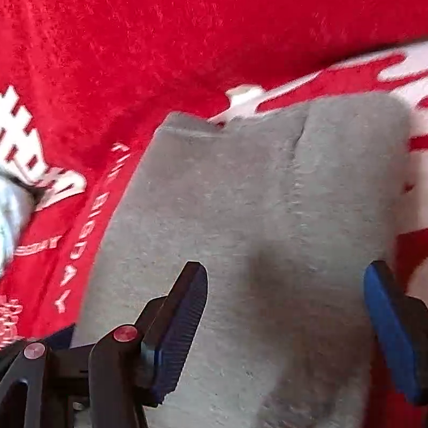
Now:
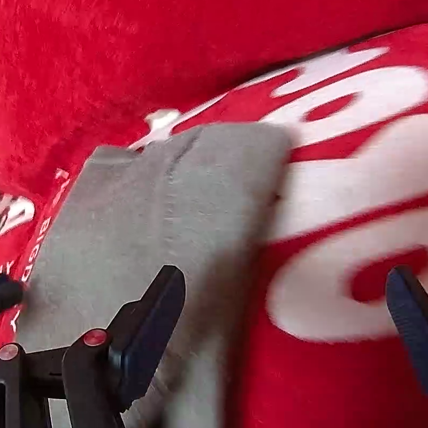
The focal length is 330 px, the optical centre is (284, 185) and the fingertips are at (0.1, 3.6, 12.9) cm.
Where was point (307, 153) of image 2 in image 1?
out of view
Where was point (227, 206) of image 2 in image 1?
[358, 191]
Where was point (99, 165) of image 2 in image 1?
[175, 138]
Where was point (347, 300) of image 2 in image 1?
out of view
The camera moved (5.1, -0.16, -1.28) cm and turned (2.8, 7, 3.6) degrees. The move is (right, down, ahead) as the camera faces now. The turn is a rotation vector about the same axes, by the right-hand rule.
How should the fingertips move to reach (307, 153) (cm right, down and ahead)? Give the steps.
Match in image 1: out of view, so can't triangulate
Depth ≈ 21.9 cm
Right of the camera = (x − centre x) × depth ÷ focal length = (307 − 284) × 21.9 ÷ 330 = 1.5 cm
Down from the camera = (y − centre y) × depth ÷ focal length = (153 − 185) × 21.9 ÷ 330 = -2.1 cm
From the fingertips = (right, down, depth) − fingertips = (1.5, -2.1, 21.9) − (0.1, 3.6, 12.9) = (1.4, -5.7, 9.0) cm
If I closed now, would that point be between the fingertips? no
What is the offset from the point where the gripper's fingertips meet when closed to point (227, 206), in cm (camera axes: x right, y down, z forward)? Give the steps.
Match in image 1: (358, 191)
Lens distortion: small
Corrected for the turn = (358, 191) rotated by (-2.8, -7, -3.6) degrees = (317, 204)
Parallax in x = 317 − 227 = 90 px
Pixels from centre = 317 − 284 = 33 px
Depth = (focal length × move right − pixels from centre × move ahead) ÷ parallax = (330 × 5.1 − 33 × (-1.28)) ÷ 90 = (1683 − (-42.24)) ÷ 90 = 1725.24 ÷ 90 = 19.2 cm
Right of the camera = (x − centre x) × depth ÷ focal length = (227 − 284) × 19.2 ÷ 330 = -3.3 cm
Down from the camera = (y − centre y) × depth ÷ focal length = (206 − 185) × 19.2 ÷ 330 = 1.2 cm
From the fingertips = (right, down, depth) − fingertips = (-3.3, 1.2, 19.2) − (0.1, 3.6, 12.9) = (-3.4, -2.4, 6.3) cm
If I closed now, would that point be between the fingertips? no
